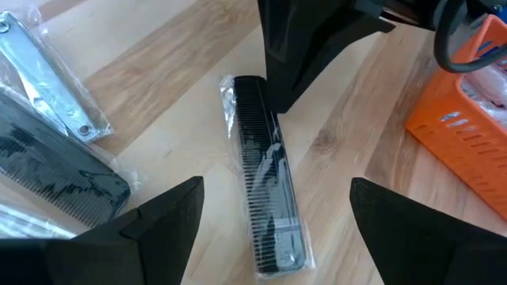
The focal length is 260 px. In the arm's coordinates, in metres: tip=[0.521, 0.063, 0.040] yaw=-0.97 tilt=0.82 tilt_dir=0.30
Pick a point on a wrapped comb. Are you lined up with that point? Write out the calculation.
Wrapped comb: at (59, 182)
Spot straight below the gripper: (246, 206)
Error right in the picture ≈ -0.095 m
Error up in the picture ≈ 0.006 m
Picture right, in the arm's axes = (cos(yaw), sin(yaw)) = (cos(-0.97), sin(-0.97)) = (0.565, -0.825)
Picture up, in the arm's axes = (-sin(yaw), cos(yaw)) = (0.825, 0.565)
Move = error right * picture right + error up * picture up = -0.095 * (0.565, -0.825) + 0.006 * (0.825, 0.565) = (-0.049, 0.082) m
Goal = tip + move = (0.521, 0.063) + (-0.049, 0.082) = (0.472, 0.145) m
Distance to move = sqrt((-0.049)^2 + 0.082^2) = 0.096 m
Lined up (within 0.02 m)? 0.096 >= 0.02, so no
